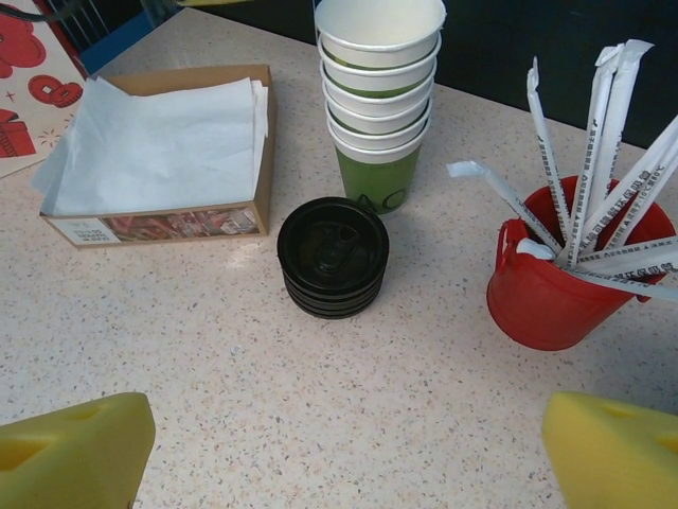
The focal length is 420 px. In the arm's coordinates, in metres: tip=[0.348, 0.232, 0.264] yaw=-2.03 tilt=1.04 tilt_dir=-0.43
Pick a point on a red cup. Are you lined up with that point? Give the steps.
Red cup: at (545, 308)
Spot straight below the gripper: (363, 494)
Gap right in the image ≈ 0.135 m
Gap up in the image ≈ 0.111 m
Image right, in the arm's axes = (cos(yaw), sin(yaw)) = (cos(-2.03), sin(-2.03)) = (-0.443, -0.896)
Image up, in the arm's axes = (-sin(yaw), cos(yaw)) = (0.896, -0.443)
Move = gap right × image right + gap up × image up = 0.135 × (-0.443, -0.896) + 0.111 × (0.896, -0.443) = (0.040, -0.170) m
Target = tip + move = (0.348, 0.232) + (0.040, -0.170) = (0.388, 0.062) m
Distance to move = √(0.040² + (-0.170)²) = 0.175 m
Lined up (within 0.02 m)? 0.175 ≥ 0.02, so no
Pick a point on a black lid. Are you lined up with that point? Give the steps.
Black lid: at (333, 241)
Spot straight below the gripper: (363, 494)
Gap right in the image ≈ -0.019 m
Gap up in the image ≈ 0.186 m
Image right, in the arm's axes = (cos(yaw), sin(yaw)) = (cos(-2.03), sin(-2.03)) = (-0.443, -0.896)
Image up, in the arm's axes = (-sin(yaw), cos(yaw)) = (0.896, -0.443)
Move = gap right × image right + gap up × image up = -0.019 × (-0.443, -0.896) + 0.186 × (0.896, -0.443) = (0.175, -0.065) m
Target = tip + move = (0.348, 0.232) + (0.175, -0.065) = (0.523, 0.167) m
Distance to move = √(0.175² + (-0.065)²) = 0.187 m
Lined up (within 0.02 m)? 0.187 ≥ 0.02, so no
